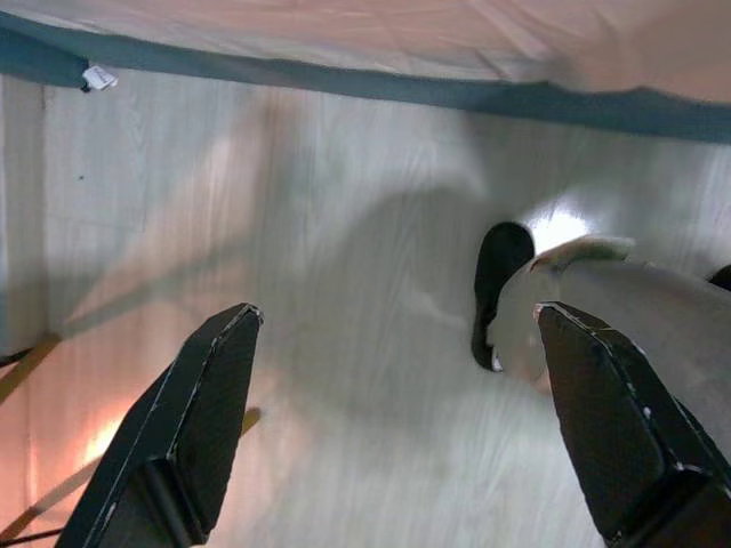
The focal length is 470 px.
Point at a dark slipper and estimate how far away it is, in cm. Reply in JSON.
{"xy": [506, 250], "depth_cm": 60.0}
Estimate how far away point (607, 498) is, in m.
0.08
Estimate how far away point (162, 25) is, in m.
0.37
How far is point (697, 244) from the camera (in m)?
0.58
